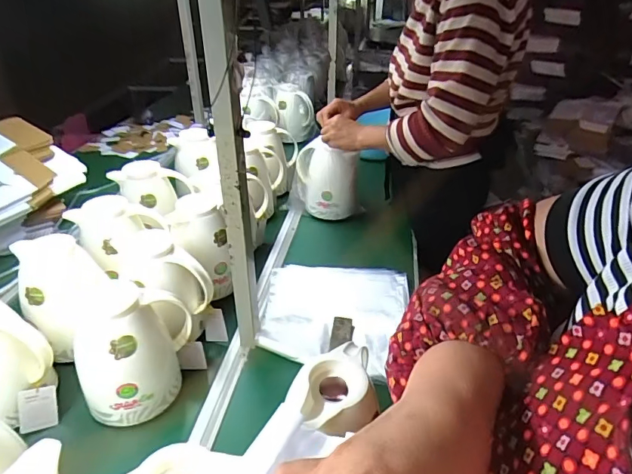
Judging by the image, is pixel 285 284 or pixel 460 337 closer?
pixel 460 337

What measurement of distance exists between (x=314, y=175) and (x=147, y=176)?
482mm

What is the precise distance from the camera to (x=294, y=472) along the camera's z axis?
258 millimetres

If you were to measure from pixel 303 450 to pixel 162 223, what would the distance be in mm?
653

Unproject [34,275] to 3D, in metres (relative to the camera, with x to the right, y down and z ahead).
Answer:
(-0.482, 0.065, 0.776)

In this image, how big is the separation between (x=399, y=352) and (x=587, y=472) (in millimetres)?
133

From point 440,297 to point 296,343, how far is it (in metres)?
0.619

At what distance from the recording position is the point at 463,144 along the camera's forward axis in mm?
1160

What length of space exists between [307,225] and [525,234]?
1071 mm

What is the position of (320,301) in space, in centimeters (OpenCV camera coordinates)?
(1.1, 14.8, 100.8)

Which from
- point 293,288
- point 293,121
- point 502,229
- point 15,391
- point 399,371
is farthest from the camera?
point 293,121

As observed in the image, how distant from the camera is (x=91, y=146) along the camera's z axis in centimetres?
208.7

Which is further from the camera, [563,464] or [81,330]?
[81,330]

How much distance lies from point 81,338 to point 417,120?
2.618 feet

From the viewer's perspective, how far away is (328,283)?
110.4cm

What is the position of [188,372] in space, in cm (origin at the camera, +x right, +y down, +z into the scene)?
(-23.9, 25.5, 83.8)

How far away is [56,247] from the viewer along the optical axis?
0.789 meters

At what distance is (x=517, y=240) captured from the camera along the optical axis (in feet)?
1.184

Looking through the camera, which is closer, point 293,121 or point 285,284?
point 285,284

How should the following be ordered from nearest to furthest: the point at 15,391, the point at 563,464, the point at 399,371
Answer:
the point at 563,464, the point at 399,371, the point at 15,391

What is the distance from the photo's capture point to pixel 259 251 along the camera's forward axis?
1160 mm

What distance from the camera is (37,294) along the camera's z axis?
785 mm

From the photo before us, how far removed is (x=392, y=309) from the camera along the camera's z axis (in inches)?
39.10
